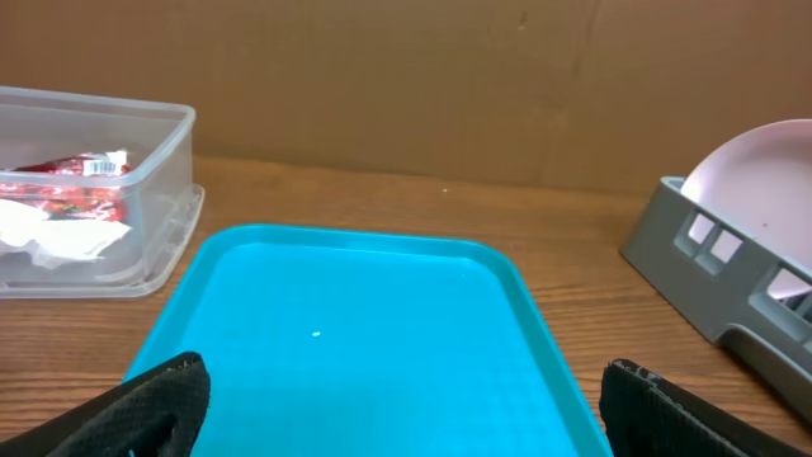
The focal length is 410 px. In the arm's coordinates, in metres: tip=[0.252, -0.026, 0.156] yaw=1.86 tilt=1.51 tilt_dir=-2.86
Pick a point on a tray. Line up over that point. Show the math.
Tray: pixel (371, 337)
Where the gripper would land: below the picture
Offset right in the picture ≈ -0.001 m
Offset up in the picture ≈ 0.176 m
Picture right, in the arm's axes = (cos(yaw), sin(yaw)) = (cos(1.86), sin(1.86)) = (-0.285, 0.958)
Picture up, in the arm's axes = (-sin(yaw), cos(yaw)) = (-0.958, -0.285)
Move = offset right × picture right + offset up × picture up = -0.001 × (-0.285, 0.958) + 0.176 × (-0.958, -0.285) = (-0.168, -0.051) m
Goal = tip + move = (0.252, -0.026) + (-0.168, -0.051) = (0.084, -0.077) m
Length of the move = √((-0.168)² + (-0.051)²) = 0.176 m
Lined up already (within 0.02 m)? 0.176 ≥ 0.02, so no
